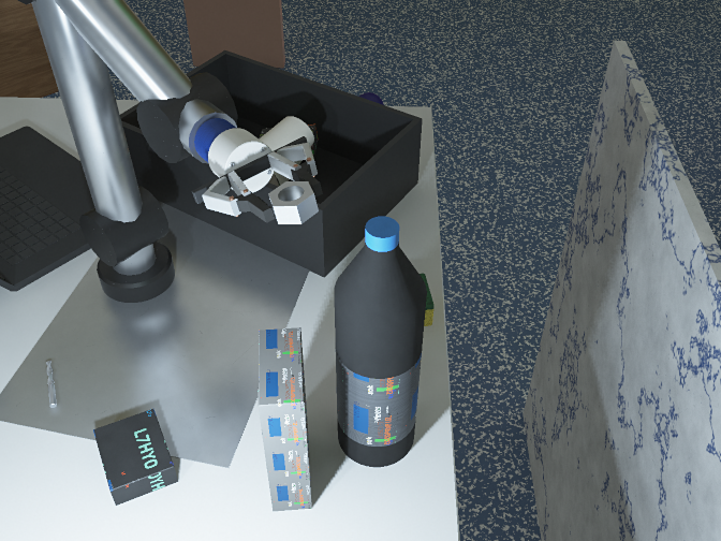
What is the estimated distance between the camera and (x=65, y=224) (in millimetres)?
1148

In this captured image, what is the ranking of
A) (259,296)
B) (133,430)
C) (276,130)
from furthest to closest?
(276,130) → (259,296) → (133,430)

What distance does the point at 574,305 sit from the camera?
60.93 inches

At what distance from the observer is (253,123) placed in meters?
1.37

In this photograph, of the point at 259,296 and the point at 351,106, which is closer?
the point at 259,296

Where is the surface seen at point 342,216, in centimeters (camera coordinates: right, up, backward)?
(-2.4, 7.4, -106.5)

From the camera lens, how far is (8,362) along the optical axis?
3.209 ft

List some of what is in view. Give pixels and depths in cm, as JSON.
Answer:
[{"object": "box", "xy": [284, 418], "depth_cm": 72.0}, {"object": "bottle", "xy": [379, 348], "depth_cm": 73.3}]

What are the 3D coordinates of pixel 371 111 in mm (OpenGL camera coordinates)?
(17, 244, -1202)

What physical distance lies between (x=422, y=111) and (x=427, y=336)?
54.2 cm

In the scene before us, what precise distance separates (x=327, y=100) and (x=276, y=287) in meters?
0.34

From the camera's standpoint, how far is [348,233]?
3.610 feet

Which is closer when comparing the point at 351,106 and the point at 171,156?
the point at 171,156

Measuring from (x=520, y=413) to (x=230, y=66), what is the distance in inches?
47.66

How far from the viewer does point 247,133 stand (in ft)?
2.58

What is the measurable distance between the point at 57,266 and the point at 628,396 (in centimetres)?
86.7

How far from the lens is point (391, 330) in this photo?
0.72 meters

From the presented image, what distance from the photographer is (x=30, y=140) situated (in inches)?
51.50
